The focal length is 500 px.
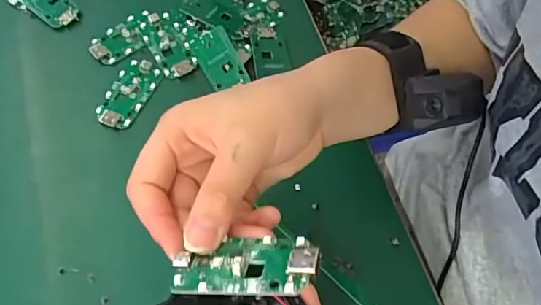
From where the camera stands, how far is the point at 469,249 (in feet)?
1.194

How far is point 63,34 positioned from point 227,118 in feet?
0.759

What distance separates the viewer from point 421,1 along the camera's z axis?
86.1 centimetres

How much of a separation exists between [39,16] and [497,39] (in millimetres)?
365

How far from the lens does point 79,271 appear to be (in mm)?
329

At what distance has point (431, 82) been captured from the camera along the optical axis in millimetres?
305

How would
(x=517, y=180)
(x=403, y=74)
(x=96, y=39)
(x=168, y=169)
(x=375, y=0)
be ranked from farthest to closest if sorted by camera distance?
(x=375, y=0) → (x=96, y=39) → (x=403, y=74) → (x=517, y=180) → (x=168, y=169)

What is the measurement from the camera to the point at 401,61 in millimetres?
323

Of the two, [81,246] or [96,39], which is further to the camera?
[96,39]

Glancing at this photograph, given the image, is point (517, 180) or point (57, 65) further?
point (57, 65)

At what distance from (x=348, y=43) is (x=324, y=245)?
1.754 ft

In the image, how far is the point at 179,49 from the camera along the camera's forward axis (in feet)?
1.336

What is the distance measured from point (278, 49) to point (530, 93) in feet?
0.681

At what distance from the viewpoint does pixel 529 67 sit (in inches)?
10.34

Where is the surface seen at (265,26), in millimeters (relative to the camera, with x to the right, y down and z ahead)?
(-5, -109, 425)

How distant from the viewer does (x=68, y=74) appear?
0.383m

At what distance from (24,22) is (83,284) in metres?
0.229

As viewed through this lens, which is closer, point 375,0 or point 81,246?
point 81,246

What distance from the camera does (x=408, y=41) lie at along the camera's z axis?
1.109 feet

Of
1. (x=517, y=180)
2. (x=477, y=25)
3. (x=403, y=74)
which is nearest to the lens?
(x=517, y=180)

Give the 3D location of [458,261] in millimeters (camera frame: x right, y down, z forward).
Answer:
(136, 78, 366)

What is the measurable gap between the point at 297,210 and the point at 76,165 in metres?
0.162

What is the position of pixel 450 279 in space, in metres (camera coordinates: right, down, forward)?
(0.133, 0.094, 0.375)
